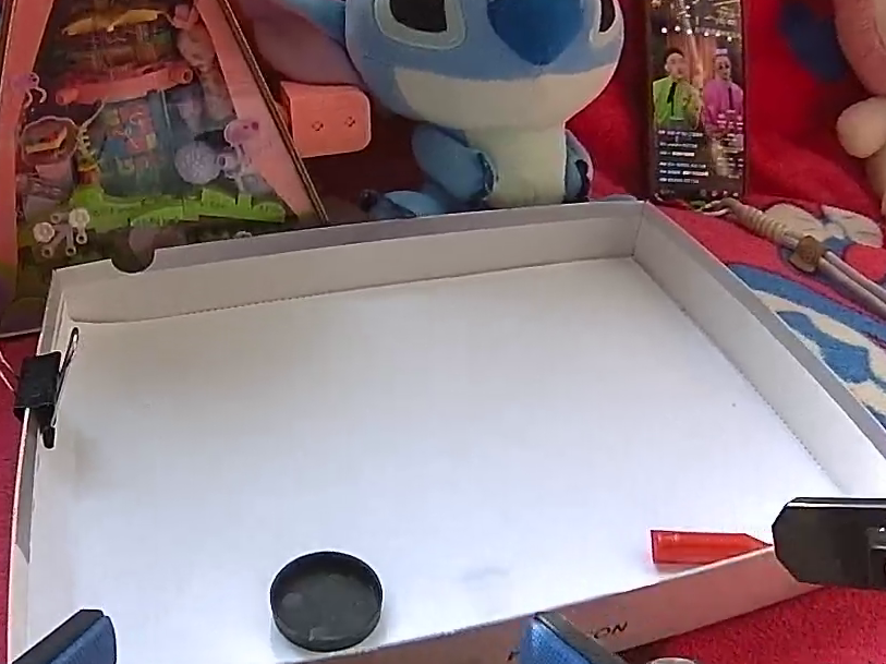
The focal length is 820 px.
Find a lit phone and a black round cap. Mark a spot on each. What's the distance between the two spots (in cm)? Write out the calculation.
Lit phone: pixel (696, 83), depth ≈ 45.5 cm
Black round cap: pixel (326, 599), depth ≈ 24.1 cm
Offset across the image ≈ 36.6 cm
Depth offset = 45.5 − 24.1 = 21.4 cm
Straight-line distance = √(offset across the image² + depth offset²) = √(36.6² + 21.4²) = 42.4 cm
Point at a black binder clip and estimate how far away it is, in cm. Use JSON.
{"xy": [46, 386], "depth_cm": 27.8}
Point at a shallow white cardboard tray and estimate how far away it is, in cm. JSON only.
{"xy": [689, 274], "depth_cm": 36.2}
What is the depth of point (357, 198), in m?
0.41
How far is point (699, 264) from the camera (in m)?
0.35
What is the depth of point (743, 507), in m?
0.27
